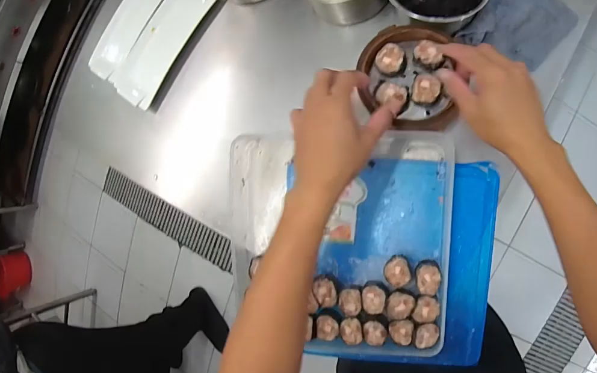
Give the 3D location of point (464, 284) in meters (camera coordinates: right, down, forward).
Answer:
(0.227, 0.134, 0.459)

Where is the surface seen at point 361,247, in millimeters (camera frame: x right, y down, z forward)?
(87, 84, 502)

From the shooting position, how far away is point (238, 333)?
1.067 feet

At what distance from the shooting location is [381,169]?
49.2 cm

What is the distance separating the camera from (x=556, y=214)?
283 millimetres

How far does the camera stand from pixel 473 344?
454 millimetres

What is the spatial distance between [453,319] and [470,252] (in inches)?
4.03

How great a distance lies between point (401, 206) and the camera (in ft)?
1.584

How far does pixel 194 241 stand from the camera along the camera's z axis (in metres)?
1.513

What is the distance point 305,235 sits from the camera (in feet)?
1.122

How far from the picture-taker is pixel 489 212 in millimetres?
448

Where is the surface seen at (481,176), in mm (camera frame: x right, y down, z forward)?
(242, -19, 453)

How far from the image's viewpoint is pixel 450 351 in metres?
0.466
